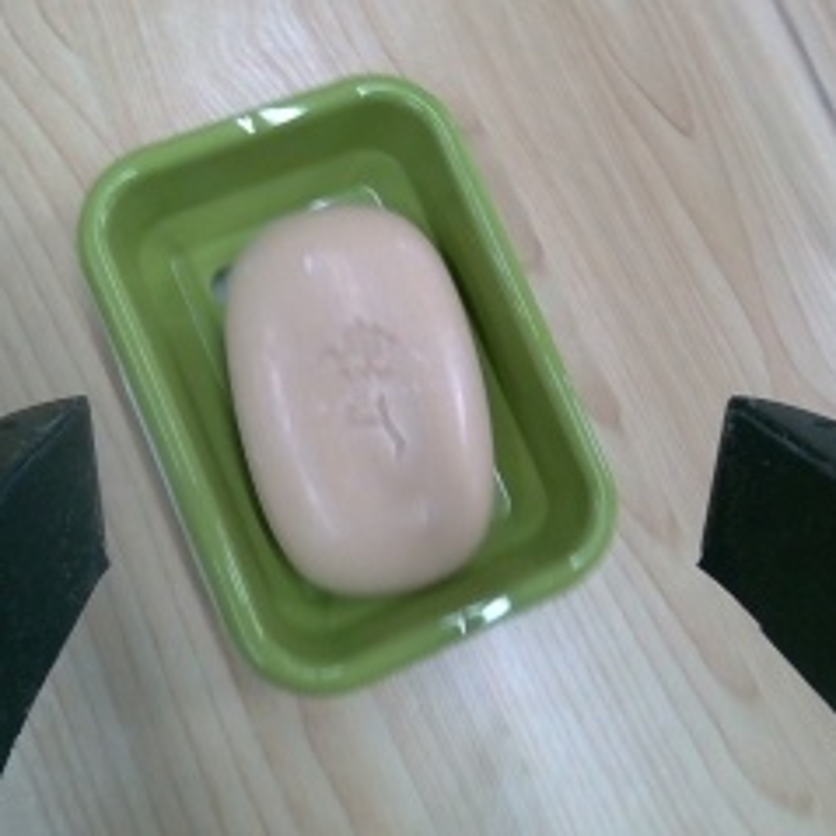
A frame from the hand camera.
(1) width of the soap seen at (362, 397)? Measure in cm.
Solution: ~5.5 cm.
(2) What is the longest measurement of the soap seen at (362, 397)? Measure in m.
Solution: ~0.090 m.
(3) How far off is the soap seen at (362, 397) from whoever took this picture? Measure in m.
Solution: ~0.167 m.
